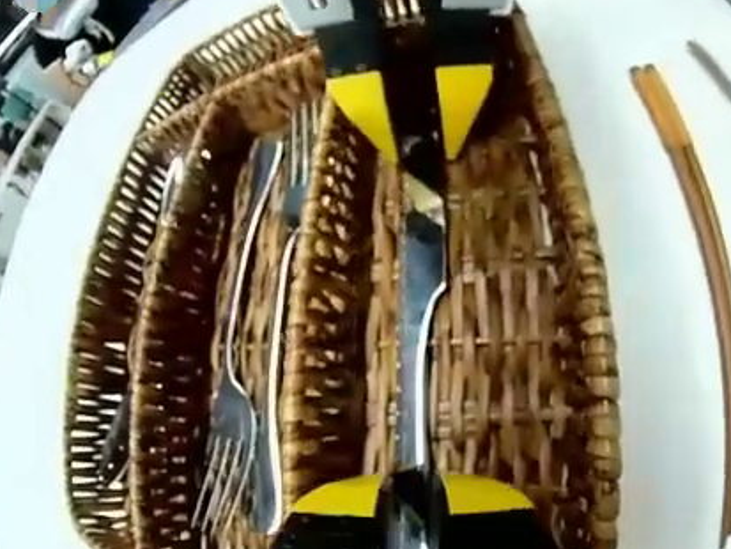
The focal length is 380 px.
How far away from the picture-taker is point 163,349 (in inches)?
5.73

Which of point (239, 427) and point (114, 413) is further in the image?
point (114, 413)

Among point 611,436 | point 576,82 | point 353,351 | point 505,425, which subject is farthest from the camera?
point 576,82

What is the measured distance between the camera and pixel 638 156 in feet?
0.426

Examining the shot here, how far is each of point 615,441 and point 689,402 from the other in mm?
66

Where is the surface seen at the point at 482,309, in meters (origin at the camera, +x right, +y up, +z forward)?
(0.041, -0.012, 0.127)

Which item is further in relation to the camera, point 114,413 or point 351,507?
point 114,413

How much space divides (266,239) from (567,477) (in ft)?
0.530

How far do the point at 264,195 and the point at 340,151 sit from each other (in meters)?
0.063

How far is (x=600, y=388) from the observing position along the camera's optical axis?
0.225ft

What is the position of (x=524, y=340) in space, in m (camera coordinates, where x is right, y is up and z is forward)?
(0.053, -0.022, 0.117)

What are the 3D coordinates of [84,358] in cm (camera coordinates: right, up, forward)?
(-16.4, -4.2, 16.8)

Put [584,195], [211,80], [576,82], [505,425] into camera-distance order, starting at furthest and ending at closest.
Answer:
[211,80]
[576,82]
[505,425]
[584,195]

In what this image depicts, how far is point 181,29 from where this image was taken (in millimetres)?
453

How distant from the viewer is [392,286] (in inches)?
5.67

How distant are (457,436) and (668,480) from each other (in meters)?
0.082

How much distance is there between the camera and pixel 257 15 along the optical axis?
0.722ft

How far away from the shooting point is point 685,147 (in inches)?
4.58

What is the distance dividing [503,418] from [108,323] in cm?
21.8

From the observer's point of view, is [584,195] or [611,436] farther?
[584,195]

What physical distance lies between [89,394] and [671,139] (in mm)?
328

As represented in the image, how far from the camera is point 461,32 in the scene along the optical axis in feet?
0.341

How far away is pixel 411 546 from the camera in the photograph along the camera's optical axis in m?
0.101
